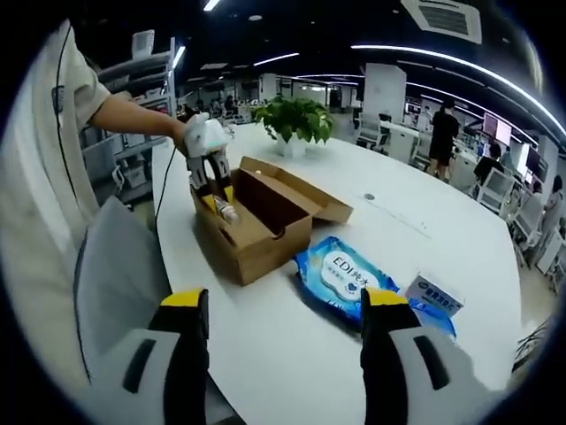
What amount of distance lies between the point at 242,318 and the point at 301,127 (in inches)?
28.44

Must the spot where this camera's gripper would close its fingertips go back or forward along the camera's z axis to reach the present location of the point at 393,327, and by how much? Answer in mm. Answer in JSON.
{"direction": "back", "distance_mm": 65}

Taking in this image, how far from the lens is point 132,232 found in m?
0.310

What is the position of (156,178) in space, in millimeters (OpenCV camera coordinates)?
(-591, -143, 710)

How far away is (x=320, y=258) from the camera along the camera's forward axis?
0.318 metres

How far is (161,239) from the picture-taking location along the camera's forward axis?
0.393 metres

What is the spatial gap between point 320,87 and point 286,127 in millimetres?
6002

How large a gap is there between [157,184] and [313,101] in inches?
30.78

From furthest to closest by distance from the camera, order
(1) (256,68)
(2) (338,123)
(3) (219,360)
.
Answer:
(1) (256,68), (2) (338,123), (3) (219,360)

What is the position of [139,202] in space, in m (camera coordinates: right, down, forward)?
(-1.986, -0.095, 2.002)

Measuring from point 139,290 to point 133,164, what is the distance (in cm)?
281.3

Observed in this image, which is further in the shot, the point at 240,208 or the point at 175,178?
the point at 175,178

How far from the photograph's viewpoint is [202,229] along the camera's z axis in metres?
0.432

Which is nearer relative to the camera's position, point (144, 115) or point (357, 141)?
point (144, 115)

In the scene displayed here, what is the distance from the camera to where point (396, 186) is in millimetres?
647

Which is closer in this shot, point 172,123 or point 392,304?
point 392,304

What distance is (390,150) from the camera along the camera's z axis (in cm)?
271.4

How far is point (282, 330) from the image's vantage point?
0.239 metres

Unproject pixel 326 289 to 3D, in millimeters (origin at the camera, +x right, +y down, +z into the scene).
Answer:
(67, 126, 267)

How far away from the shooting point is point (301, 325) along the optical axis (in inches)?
9.69

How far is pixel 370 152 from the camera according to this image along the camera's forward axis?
101.4cm

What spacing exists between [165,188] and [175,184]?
4.3cm

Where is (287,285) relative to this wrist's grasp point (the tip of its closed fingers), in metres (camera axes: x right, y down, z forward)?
(-0.004, 0.079, 0.182)

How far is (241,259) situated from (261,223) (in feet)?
0.614

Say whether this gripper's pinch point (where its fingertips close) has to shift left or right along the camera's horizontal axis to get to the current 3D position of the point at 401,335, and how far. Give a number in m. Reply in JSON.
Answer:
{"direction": "right", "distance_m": 0.039}

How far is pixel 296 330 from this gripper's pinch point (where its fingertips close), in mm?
170

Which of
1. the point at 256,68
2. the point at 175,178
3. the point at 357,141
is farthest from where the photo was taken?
the point at 256,68
